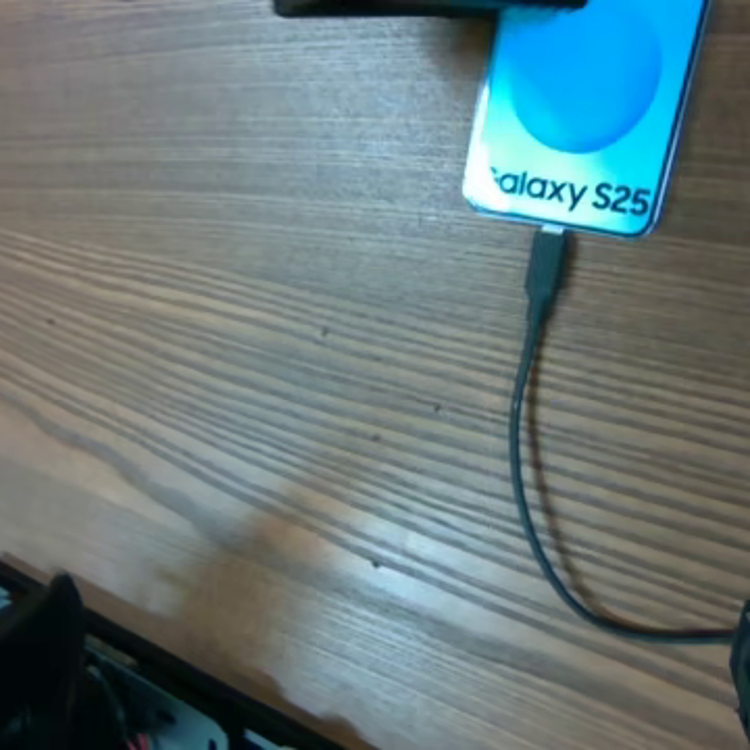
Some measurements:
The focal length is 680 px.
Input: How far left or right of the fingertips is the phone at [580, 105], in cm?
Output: right: 5.8
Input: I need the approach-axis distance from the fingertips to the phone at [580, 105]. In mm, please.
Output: 179
